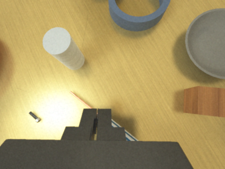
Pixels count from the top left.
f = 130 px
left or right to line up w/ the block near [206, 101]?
Right
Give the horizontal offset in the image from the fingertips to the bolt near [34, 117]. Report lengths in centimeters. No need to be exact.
Left: 10cm
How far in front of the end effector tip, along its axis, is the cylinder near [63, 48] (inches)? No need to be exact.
1in
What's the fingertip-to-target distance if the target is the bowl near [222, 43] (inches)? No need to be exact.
8in
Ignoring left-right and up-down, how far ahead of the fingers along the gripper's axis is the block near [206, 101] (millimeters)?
14mm
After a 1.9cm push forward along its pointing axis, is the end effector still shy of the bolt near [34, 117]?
Yes
